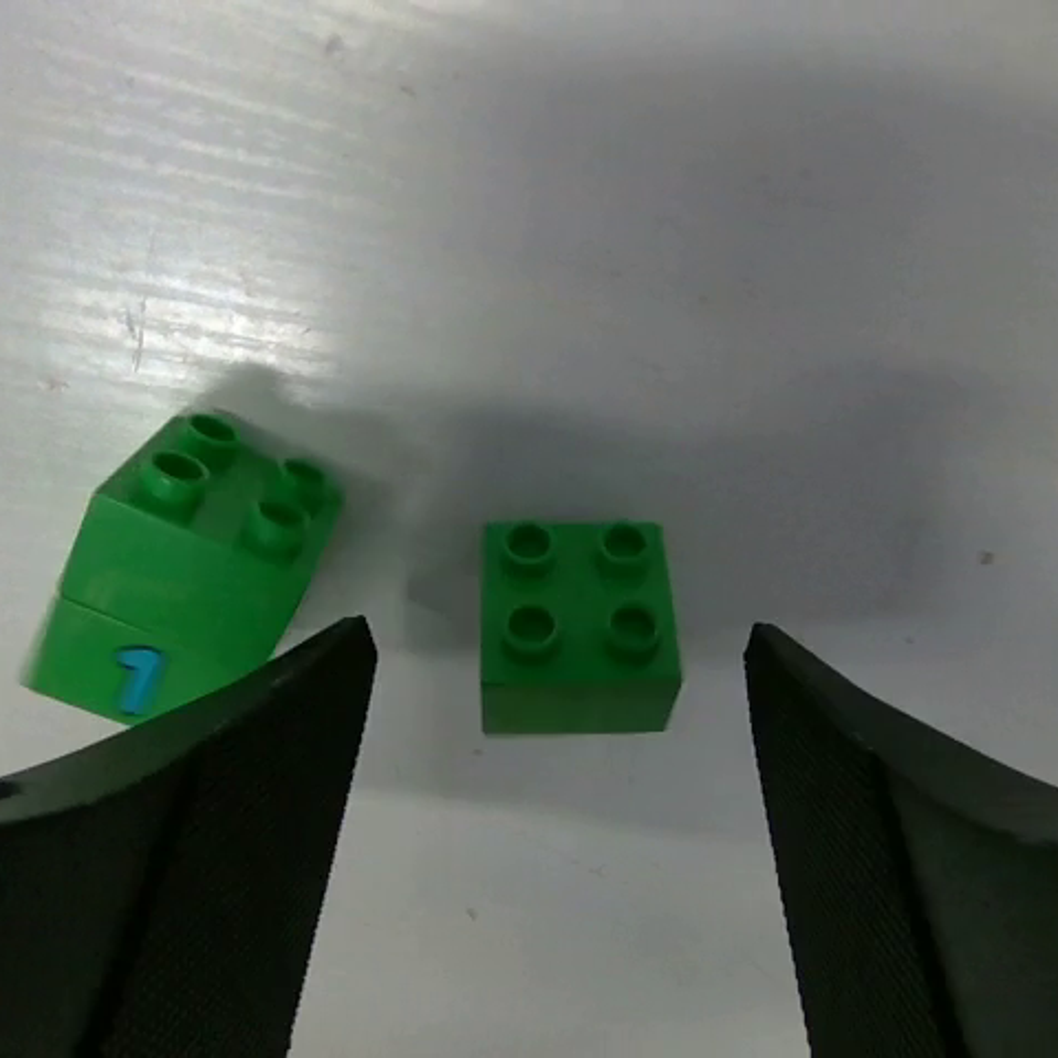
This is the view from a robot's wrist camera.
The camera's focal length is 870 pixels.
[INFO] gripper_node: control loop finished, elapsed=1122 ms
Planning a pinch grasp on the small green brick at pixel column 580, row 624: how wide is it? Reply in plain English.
0.031 metres wide.
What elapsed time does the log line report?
The log line reports an elapsed time of 1122 ms.
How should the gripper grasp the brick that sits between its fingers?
Keep the fingers on either side of it, lower them around it, and close gently on its flat opposite sides.
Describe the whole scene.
Two dark gripper fingers reach in from the bottom corners over a pale, shiny surface with a few scuffs and specks. A green toy brick with four studs sits between them, and another green piece with a blue number 1 on its side stands to the left. Soft shadows fall across the surface.
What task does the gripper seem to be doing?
It seems to be lining up to pick up a toy brick.
